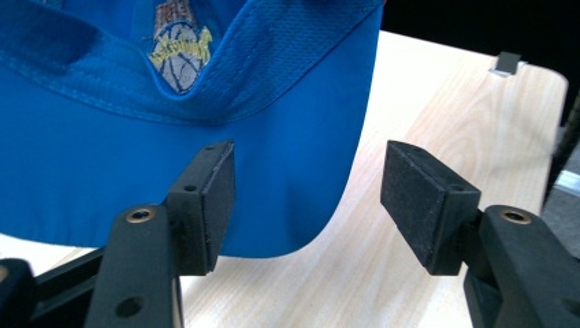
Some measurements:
Measure the straight-line distance from the spot at pixel (52,249) to the spot at pixel (393,234).
A) 9.0 inches
B) 18.3 inches
Answer: A
Who is nearer to the camera, the spot at pixel (130,299) or the spot at pixel (465,241)?
A) the spot at pixel (465,241)
B) the spot at pixel (130,299)
Answer: B
depth of the spot at pixel (483,234)
A) 2.8 inches
B) 4.5 inches
C) 11.7 inches
D) 7.2 inches
Answer: A
How much distance separates the camera from the spot at pixel (390,127)?
A) 7.1 inches
B) 11.0 inches
Answer: B
How far away from the viewer does the spot at pixel (393,234) sit?
A) 8.0 inches
B) 12.2 inches
Answer: A
Who's closer to the camera, the spot at pixel (52,249) or the spot at pixel (484,268)?
A) the spot at pixel (52,249)
B) the spot at pixel (484,268)
Answer: B
Calculate the distance from the spot at pixel (130,299) to the spot at pixel (484,268).
A) 3.0 inches
B) 1.6 inches
C) 5.4 inches
D) 9.8 inches
Answer: A
